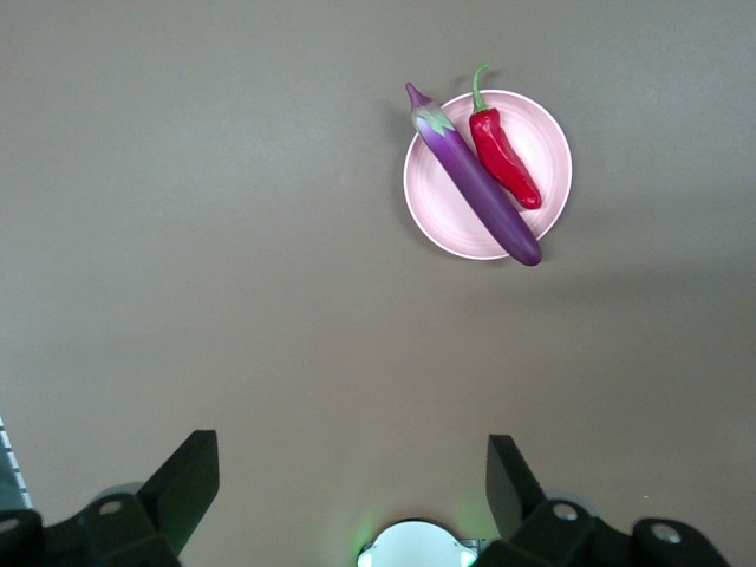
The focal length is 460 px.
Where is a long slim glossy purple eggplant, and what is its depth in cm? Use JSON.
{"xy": [478, 188], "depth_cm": 52.4}
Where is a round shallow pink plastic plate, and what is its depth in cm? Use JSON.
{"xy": [442, 213], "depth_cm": 58.3}
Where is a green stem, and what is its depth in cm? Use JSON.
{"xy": [481, 106], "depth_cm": 52.3}
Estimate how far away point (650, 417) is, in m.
0.634
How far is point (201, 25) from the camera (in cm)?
56.1
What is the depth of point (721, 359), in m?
0.604
